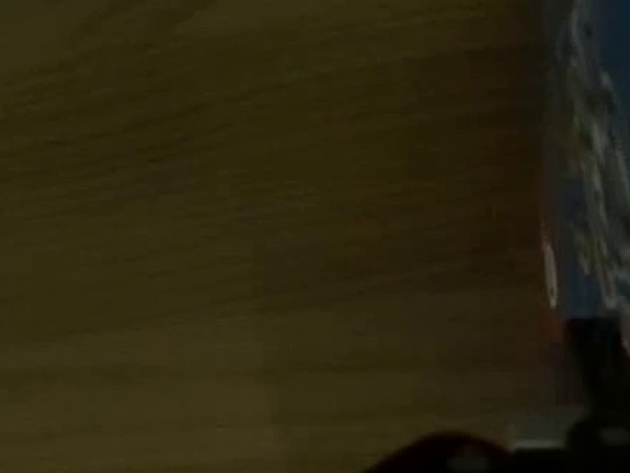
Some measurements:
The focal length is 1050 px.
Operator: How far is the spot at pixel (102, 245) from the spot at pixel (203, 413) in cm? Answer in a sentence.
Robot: I get 6.5 cm.
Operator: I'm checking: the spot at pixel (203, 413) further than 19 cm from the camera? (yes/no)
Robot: Yes
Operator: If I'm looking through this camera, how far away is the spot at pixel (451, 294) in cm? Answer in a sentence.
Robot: The camera is 33.7 cm from the spot at pixel (451, 294).
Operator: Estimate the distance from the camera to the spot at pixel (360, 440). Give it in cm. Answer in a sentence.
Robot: The spot at pixel (360, 440) sits about 35.2 cm away.
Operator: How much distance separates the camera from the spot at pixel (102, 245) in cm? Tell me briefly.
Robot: Depth: 35.8 cm.
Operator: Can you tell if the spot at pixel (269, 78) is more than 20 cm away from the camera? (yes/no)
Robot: Yes
